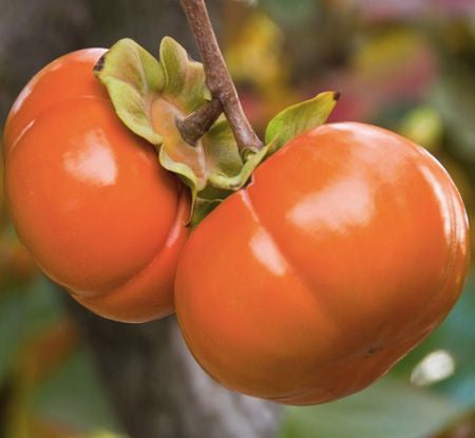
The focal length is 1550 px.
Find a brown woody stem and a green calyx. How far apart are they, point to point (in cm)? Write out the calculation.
Brown woody stem: pixel (200, 121), depth: about 39.4 cm
Green calyx: pixel (181, 98), depth: about 41.0 cm
Difference across the image: about 0.9 cm
Depth difference = 41.0 - 39.4 = 1.6 cm
Distance = sqrt(difference across the image^2 + depth difference^2) = sqrt(0.9^2 + 1.6^2) = 1.8 cm
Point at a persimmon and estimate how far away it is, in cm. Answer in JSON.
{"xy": [323, 266], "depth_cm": 35.4}
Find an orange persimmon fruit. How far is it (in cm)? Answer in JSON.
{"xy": [92, 194], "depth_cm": 37.1}
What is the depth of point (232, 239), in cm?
36.1
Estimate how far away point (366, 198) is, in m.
0.35
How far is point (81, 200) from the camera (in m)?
0.37
